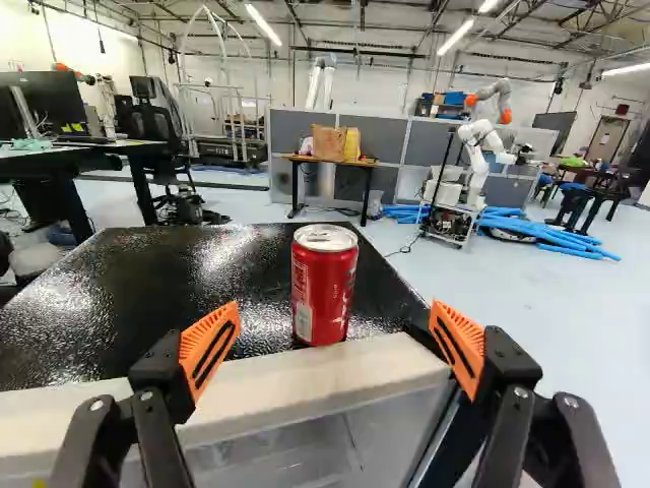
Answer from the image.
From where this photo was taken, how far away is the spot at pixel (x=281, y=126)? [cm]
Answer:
Roughly 290.7 cm
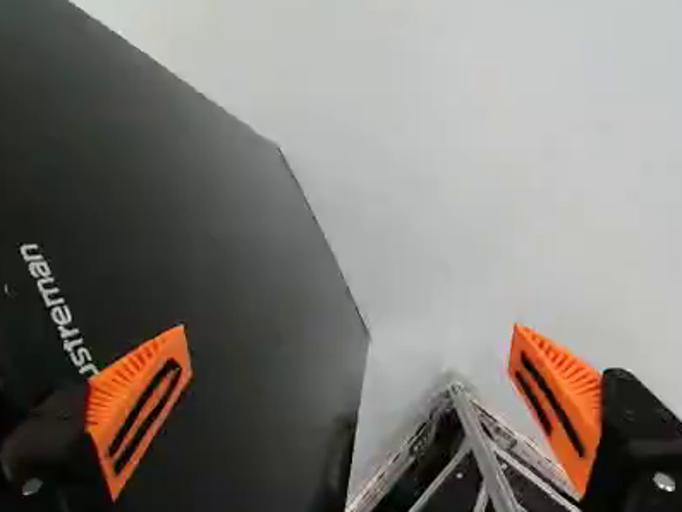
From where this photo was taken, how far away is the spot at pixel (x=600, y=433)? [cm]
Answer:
Roughly 11.7 cm
